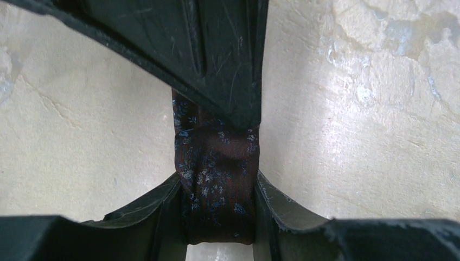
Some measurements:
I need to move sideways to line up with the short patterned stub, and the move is 0.001 meters to the left.
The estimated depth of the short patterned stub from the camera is 0.117 meters.
